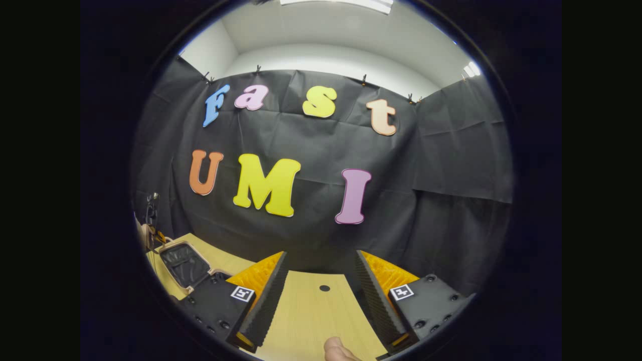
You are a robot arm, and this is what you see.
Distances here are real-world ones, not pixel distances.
The straight-line distance between the point at column 211, row 155 and the point at column 227, row 255 is 679 millimetres.
The depth of the point at column 265, row 254 is 828 millimetres.
The point at column 211, row 155 has a depth from the camera of 788 millimetres.
From where the picture was taken, the point at column 227, row 255 is about 818 millimetres away.
